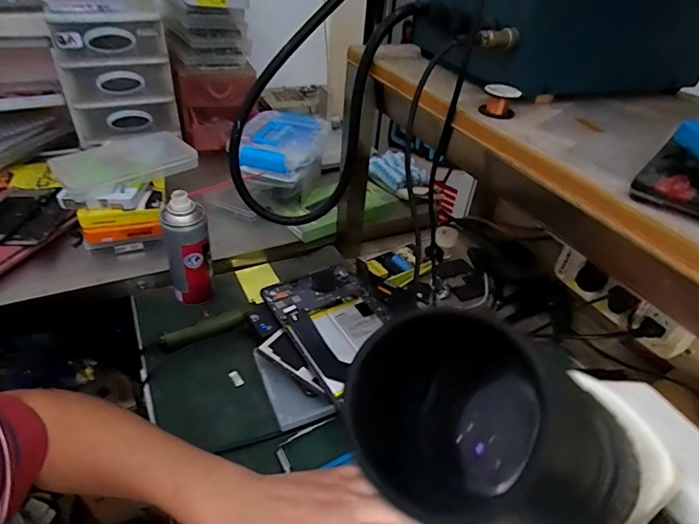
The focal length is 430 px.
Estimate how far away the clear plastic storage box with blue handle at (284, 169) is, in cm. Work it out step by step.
Endpoints: (286, 110), (286, 215)
Actual size ≈ 17.0 cm
Size in the image = 215 - 110 = 105 px
Distance = focal length * actual size / size in the image = 430 * 17.0 / 105 = 69.6 cm
